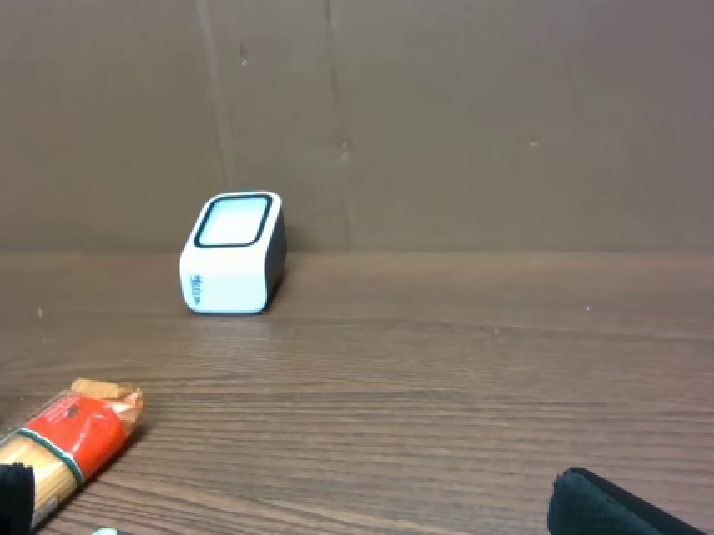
L/R of the white barcode scanner w.r.t. gripper	left
axial distance tip to the white barcode scanner	41.5 centimeters
